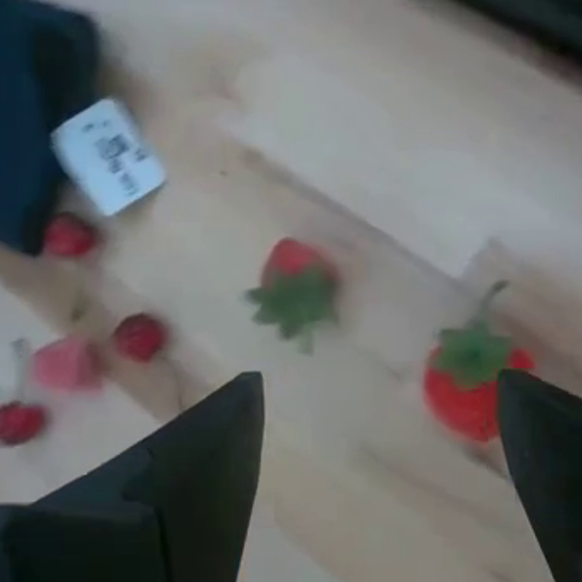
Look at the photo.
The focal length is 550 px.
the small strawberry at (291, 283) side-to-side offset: left: 0.025m
